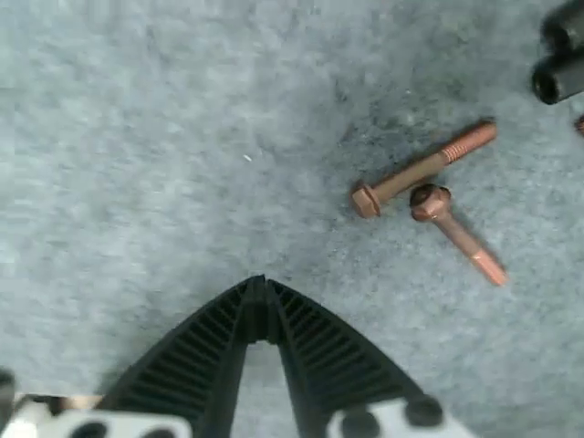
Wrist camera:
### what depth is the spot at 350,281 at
About 22.0 centimetres

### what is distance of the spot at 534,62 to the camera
About 19.2 centimetres

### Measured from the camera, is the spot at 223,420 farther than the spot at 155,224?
No

